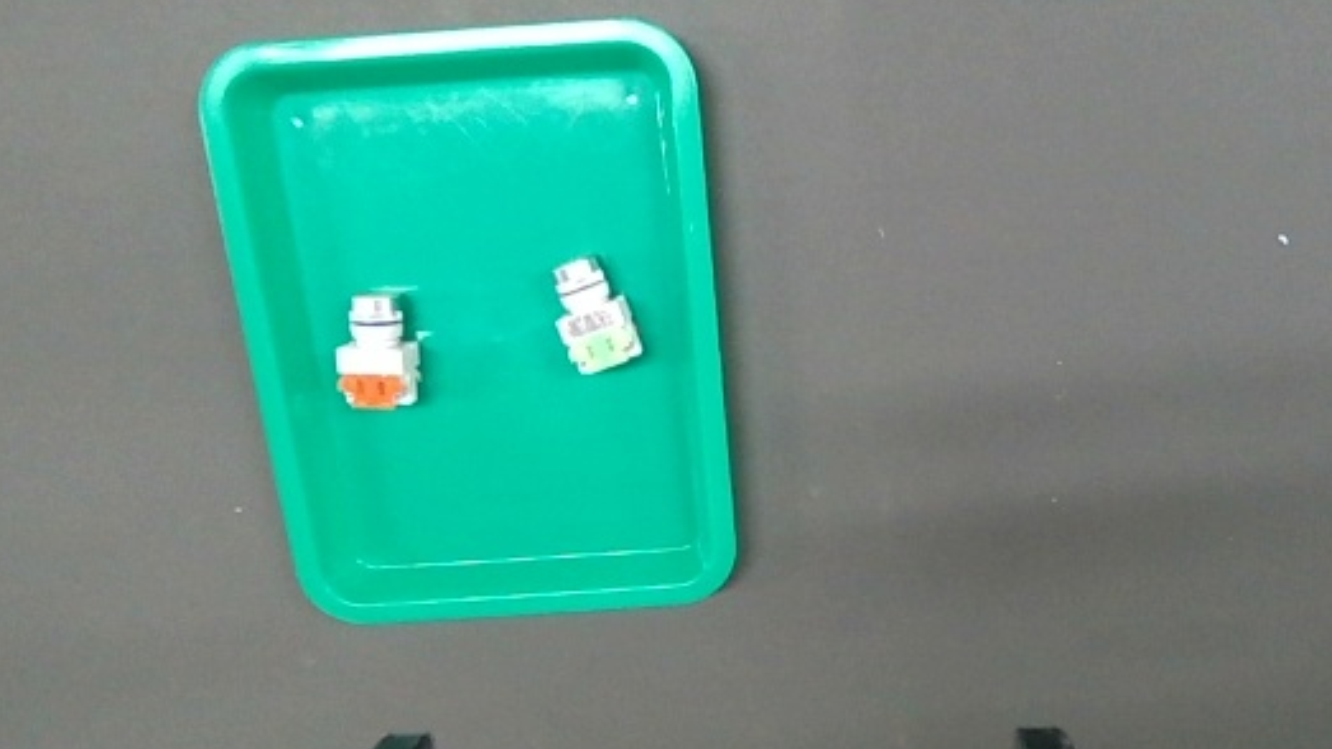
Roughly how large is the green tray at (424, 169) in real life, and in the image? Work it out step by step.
Real size: about 33.2 cm
Edges: (444, 33), (491, 615)
Size in pixels = sqrt((491 - 444)^2 + (615 - 33)^2) = 584 px
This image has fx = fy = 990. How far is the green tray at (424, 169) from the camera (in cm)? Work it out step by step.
Depth = focal length * real size / size in pixels = 990 * 33.2 / 584 = 56.3 cm
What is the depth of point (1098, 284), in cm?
57.6
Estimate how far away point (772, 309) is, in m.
0.579
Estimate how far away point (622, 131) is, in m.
0.551
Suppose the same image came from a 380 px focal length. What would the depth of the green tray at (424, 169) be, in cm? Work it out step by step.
Depth = focal length * real size / size in pixels = 380 * 33.2 / 584 = 21.6 cm
